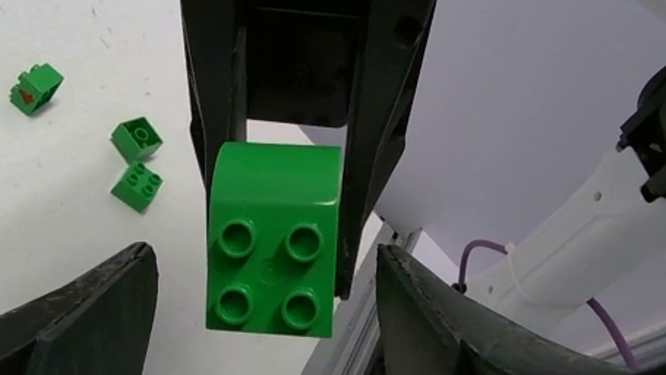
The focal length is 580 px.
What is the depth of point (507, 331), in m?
0.088
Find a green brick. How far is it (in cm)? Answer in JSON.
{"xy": [135, 138], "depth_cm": 51.9}
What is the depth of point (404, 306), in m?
0.109
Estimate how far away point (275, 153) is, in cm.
14.8
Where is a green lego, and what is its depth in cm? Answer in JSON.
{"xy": [274, 192], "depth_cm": 14.1}
